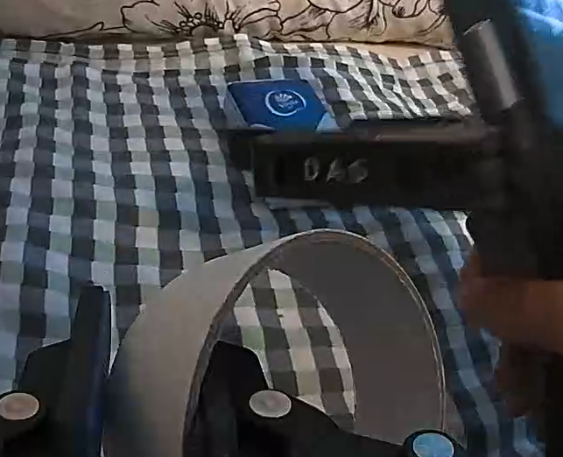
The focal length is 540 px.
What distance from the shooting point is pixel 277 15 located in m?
0.329

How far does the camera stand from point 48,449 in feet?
0.226

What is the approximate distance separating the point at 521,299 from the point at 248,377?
8.1 centimetres

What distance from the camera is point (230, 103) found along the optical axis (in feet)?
0.950

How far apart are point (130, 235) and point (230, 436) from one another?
5.99 inches

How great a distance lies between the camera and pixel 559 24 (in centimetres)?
12.1

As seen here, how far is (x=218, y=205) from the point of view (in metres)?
0.245

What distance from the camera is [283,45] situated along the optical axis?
0.334m

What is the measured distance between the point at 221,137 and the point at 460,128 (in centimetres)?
16.1

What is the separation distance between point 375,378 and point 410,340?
0.017 meters

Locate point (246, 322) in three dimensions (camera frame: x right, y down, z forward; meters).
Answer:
(-0.013, 0.036, 0.208)

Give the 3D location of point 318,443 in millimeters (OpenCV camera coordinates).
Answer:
(7, 31, 75)

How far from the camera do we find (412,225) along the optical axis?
26.7 centimetres

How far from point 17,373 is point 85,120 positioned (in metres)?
0.142

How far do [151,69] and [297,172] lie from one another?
18.1 cm

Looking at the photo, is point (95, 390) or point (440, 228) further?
point (440, 228)

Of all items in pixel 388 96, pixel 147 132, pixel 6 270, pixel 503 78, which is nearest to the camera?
pixel 503 78

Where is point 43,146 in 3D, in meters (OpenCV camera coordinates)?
(-0.111, -0.038, 0.233)

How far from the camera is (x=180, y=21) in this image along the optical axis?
307mm

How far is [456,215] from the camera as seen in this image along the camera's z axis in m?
0.279

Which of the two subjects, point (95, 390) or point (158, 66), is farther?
point (158, 66)

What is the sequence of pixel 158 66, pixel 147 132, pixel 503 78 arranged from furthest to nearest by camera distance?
pixel 158 66
pixel 147 132
pixel 503 78

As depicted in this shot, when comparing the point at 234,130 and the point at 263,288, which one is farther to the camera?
the point at 234,130
